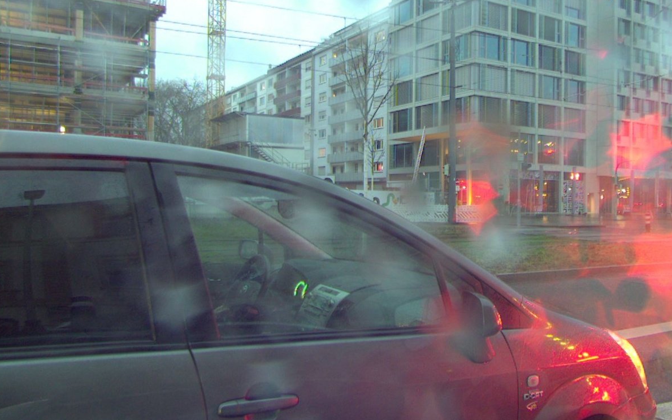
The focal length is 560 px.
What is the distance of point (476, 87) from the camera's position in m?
55.1

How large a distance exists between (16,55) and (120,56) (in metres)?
8.27

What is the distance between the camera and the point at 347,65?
39.4 ft

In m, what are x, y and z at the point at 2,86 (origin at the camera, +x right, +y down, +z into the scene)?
(-22.63, -8.08, 36.93)

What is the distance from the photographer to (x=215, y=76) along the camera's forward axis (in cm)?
6504

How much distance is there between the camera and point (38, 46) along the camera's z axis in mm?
41240

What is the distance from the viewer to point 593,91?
6458 cm

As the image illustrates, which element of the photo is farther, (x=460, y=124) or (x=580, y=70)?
(x=580, y=70)

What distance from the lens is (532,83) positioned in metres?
59.4

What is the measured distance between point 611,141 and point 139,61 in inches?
2010

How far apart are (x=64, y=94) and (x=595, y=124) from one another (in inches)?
2187

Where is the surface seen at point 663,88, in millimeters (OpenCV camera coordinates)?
(40293, -14445, 69058)

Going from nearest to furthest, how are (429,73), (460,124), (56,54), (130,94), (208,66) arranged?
(56,54), (130,94), (460,124), (429,73), (208,66)

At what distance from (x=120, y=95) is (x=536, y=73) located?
42822mm

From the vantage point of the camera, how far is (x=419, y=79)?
62.0m

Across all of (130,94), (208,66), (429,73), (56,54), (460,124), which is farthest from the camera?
(208,66)

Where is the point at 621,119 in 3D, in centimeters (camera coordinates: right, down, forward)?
(3336, -1018, 6558)

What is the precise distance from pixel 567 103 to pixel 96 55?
4890cm

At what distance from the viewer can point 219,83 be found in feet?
214

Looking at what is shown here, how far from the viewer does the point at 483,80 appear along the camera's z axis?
5577 cm

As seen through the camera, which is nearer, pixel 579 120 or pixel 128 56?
pixel 128 56

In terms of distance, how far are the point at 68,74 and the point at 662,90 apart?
66307mm

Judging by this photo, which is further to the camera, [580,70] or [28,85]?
[580,70]
